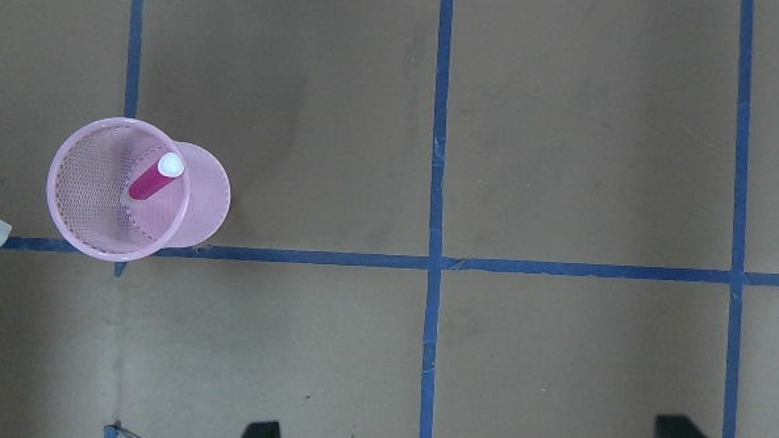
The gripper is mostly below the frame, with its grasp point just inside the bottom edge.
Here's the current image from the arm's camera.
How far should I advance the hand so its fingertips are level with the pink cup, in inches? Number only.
11.2
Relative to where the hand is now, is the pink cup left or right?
left
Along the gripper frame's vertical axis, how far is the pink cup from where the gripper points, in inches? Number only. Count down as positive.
-0.6
